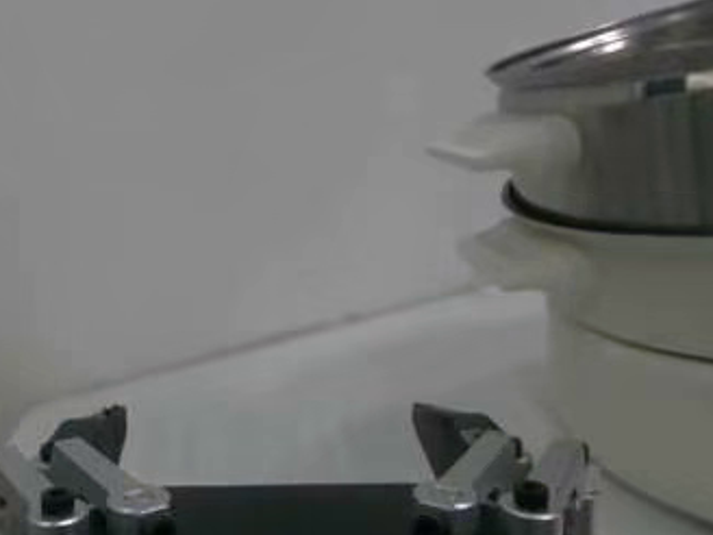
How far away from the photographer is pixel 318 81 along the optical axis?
0.639 m

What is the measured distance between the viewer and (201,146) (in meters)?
0.636

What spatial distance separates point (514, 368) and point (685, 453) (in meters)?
0.218

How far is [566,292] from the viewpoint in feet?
1.159

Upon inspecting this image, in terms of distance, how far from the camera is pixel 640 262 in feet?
1.055

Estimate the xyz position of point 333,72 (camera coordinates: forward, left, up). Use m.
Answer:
(0.639, 0.023, 0.174)

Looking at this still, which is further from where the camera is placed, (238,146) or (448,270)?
(448,270)

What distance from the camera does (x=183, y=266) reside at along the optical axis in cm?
66.4

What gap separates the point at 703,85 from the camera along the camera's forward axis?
276 mm

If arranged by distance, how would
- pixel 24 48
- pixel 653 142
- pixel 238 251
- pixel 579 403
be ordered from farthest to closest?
pixel 238 251 > pixel 24 48 > pixel 579 403 > pixel 653 142

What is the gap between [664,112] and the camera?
288mm

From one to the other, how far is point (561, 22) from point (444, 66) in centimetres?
10.9

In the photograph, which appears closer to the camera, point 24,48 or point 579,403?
point 579,403

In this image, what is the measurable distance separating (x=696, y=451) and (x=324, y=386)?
305mm

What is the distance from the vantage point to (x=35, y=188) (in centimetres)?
61.8

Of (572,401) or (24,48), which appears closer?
(572,401)

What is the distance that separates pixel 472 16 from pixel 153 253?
358mm

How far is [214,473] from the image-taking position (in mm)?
492

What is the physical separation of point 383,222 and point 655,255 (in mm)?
387

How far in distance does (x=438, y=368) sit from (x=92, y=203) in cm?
33.9

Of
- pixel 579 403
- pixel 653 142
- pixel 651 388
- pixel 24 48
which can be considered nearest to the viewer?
pixel 653 142

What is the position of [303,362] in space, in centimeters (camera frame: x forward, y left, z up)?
(63.8, 5.0, -8.3)

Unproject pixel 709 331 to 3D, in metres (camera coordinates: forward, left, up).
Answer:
(0.314, -0.139, -0.025)
